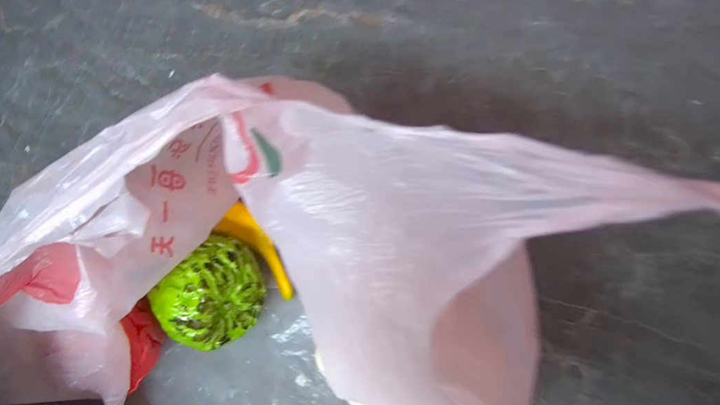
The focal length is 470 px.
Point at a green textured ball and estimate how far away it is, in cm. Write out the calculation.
Pixel: (207, 301)
Opposite edges: (169, 337), (255, 259)
Apparent size = √((255 - 169)² + (337 - 259)²) = 116 px
Real size ≈ 6.6 cm
Distance from the camera = focal length × real size / apparent size = 470 × 6.6 / 116 = 26.7 cm
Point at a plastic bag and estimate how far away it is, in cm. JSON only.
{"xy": [46, 301], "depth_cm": 24.1}
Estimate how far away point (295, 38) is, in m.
0.384
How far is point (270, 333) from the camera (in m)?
0.320
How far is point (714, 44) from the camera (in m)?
0.307
